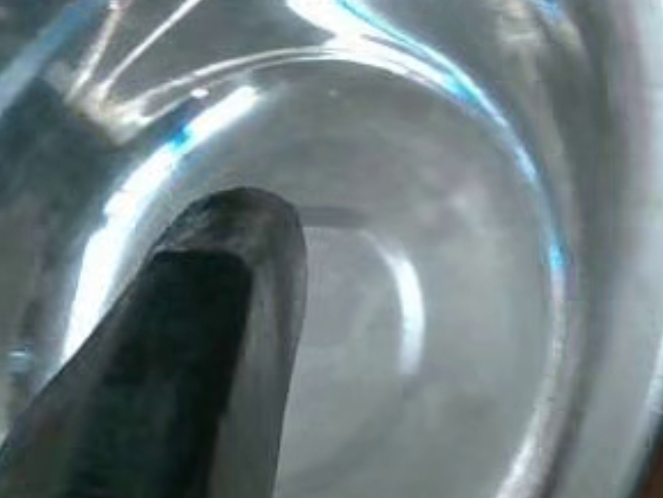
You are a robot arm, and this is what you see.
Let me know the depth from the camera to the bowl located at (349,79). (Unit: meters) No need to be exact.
0.15 m
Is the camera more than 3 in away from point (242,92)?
yes
